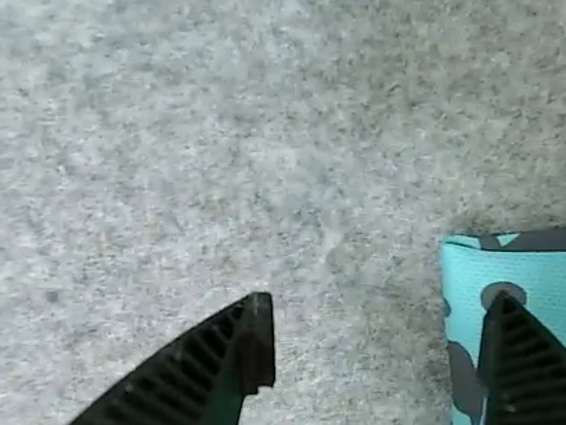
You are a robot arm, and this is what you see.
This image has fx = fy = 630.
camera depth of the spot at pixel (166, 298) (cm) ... 17.8
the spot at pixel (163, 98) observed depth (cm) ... 15.8
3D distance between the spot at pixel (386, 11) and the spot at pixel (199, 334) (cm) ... 8.8
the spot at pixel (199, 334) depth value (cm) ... 11.4
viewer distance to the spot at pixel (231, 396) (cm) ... 11.1
